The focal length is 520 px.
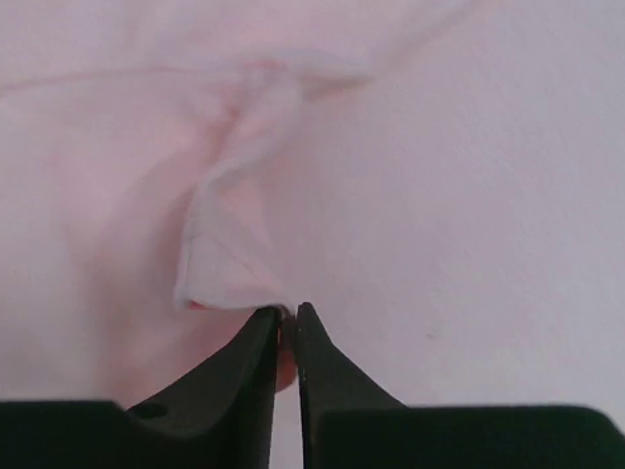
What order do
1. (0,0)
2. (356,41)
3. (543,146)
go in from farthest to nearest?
1. (543,146)
2. (356,41)
3. (0,0)

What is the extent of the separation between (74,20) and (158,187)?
2.09 inches

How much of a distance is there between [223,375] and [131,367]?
88 mm

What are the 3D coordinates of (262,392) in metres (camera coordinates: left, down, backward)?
(0.009, 0.030, -0.098)

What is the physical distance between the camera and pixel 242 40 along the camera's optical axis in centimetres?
16.6

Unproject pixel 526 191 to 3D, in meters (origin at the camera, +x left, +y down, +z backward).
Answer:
(-0.082, -0.016, -0.199)

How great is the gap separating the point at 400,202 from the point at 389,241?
0.015 m

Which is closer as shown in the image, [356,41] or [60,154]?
[60,154]

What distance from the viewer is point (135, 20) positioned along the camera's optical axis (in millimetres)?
155

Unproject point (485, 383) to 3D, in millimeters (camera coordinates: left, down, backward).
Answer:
(-68, 59, -202)

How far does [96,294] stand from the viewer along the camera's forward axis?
16.0 centimetres

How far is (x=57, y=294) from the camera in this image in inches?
6.17

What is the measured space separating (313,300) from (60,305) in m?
0.081

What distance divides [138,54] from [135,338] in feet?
0.287

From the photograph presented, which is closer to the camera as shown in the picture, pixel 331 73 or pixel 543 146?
pixel 331 73

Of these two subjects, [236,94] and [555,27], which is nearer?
[236,94]

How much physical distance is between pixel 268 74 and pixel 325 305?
0.080m

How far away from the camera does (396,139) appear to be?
0.603ft

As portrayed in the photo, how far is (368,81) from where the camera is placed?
7.06 inches

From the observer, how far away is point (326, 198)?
0.179m

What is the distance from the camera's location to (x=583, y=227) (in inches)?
8.17

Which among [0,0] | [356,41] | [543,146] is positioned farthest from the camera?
[543,146]

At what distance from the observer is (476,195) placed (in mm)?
194
